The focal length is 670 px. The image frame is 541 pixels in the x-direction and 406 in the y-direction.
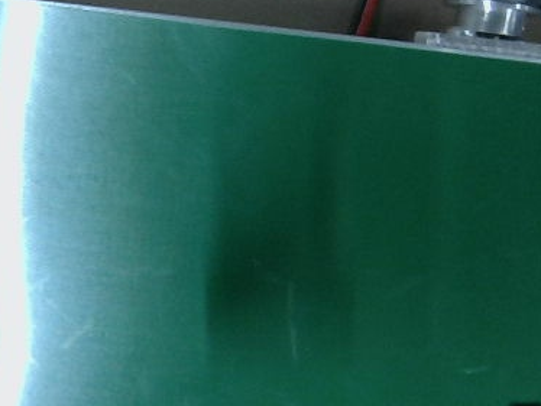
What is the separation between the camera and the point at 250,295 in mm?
178

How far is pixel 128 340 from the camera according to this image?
18.2 centimetres

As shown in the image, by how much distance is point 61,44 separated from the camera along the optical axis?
0.550 feet

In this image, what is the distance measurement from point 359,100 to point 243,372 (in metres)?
0.079

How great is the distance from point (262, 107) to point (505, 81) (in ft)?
0.196

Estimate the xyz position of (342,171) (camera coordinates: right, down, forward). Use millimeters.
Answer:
(18, -8, 170)

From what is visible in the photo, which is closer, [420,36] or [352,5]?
[420,36]

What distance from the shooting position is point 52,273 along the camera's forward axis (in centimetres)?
18.0

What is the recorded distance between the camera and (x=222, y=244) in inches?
6.93

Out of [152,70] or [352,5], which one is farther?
[352,5]

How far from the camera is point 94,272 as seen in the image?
17.9 centimetres

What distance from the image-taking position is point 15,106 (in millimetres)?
172

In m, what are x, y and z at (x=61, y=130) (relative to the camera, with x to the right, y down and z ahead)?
(-0.054, -0.019, 0.172)

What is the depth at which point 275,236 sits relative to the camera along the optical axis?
17.5 cm

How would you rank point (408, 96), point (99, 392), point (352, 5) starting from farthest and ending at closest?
point (352, 5)
point (99, 392)
point (408, 96)

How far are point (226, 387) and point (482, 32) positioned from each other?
0.122m

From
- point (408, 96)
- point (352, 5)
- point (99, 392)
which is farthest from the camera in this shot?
point (352, 5)

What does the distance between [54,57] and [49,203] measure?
3.8 centimetres

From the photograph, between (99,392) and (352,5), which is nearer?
(99,392)

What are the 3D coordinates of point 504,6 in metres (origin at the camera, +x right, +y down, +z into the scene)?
(0.065, -0.055, 0.185)

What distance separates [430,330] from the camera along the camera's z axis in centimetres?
17.7

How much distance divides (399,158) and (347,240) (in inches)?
0.98

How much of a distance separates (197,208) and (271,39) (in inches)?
1.87
